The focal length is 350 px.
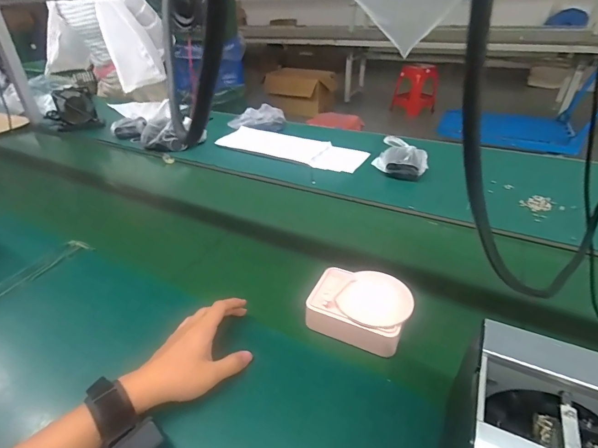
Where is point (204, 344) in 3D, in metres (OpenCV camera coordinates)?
(-0.113, 0.144, 0.411)

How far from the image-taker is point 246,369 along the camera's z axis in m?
0.435

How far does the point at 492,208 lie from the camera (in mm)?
718

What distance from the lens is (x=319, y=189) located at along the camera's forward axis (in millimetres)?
815

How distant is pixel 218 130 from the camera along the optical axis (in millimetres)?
1119

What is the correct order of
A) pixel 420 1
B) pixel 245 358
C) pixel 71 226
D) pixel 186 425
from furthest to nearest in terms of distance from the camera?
pixel 71 226
pixel 420 1
pixel 245 358
pixel 186 425

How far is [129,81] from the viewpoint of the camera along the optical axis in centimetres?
136.0

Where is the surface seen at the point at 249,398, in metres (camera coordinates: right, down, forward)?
(-0.059, 0.205, 0.407)

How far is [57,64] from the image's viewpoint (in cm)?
149.0

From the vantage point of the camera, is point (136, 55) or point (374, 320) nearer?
point (374, 320)

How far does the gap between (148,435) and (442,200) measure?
676 millimetres

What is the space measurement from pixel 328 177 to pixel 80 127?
89.5 centimetres

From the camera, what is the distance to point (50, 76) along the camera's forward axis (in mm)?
1482

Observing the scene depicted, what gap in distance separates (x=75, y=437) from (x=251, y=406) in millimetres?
177

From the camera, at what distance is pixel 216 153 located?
3.216 feet

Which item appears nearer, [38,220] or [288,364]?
[288,364]

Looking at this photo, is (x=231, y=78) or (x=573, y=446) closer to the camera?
(x=573, y=446)

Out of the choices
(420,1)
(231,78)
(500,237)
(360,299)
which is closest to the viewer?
(360,299)

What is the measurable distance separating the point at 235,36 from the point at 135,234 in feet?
5.406

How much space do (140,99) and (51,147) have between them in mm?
414

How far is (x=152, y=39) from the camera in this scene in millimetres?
1414

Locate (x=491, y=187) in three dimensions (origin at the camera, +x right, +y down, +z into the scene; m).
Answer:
(0.419, -0.079, 0.795)

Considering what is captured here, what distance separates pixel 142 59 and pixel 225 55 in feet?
4.233
